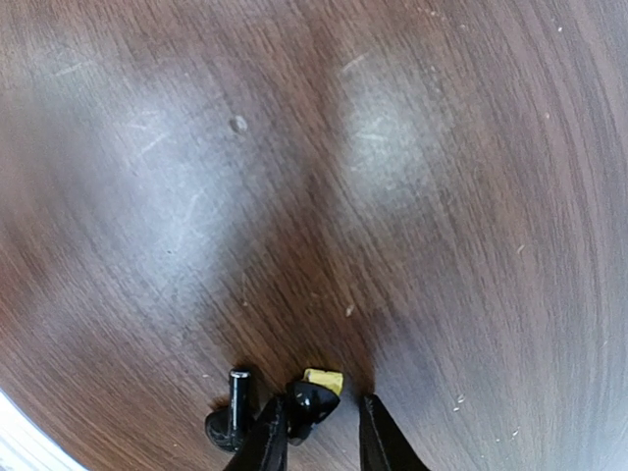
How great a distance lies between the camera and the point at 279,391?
0.09 metres

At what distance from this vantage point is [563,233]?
74 mm

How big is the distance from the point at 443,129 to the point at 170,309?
77mm

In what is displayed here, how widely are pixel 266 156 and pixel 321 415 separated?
71 mm

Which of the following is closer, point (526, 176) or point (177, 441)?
point (526, 176)

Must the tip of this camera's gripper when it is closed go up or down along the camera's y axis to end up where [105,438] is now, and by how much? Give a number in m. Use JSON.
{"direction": "down", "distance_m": 0.031}

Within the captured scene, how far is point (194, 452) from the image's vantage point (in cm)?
10.3

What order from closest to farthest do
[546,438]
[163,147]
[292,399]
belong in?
[163,147] → [292,399] → [546,438]

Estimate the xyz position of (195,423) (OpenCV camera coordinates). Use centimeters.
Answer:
(-4.2, 6.4, 9.5)

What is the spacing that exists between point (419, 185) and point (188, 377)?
8.1 cm

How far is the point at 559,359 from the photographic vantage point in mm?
94

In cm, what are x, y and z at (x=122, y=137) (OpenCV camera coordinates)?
(-4.3, -2.1, 6.2)

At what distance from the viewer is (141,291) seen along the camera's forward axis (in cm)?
7.5

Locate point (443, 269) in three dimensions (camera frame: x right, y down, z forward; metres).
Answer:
(0.030, 0.009, 0.076)

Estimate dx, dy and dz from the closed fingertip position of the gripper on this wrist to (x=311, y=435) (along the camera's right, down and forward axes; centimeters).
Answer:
(-0.4, 1.3, 0.6)

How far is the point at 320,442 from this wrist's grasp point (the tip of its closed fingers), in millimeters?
20

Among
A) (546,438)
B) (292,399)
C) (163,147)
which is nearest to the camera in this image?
(163,147)

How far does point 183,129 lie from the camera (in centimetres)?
6.2

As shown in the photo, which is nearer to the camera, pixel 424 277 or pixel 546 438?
pixel 424 277

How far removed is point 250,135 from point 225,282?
0.111 ft

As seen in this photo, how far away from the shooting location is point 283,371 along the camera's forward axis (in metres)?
0.09

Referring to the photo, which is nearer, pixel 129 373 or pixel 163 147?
pixel 163 147

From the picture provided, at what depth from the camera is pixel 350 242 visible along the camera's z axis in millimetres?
73

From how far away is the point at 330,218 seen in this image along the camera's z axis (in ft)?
0.23

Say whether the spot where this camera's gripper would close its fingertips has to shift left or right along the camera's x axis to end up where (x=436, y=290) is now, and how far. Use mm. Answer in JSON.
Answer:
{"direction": "right", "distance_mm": 27}

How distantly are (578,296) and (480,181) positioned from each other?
0.06 m
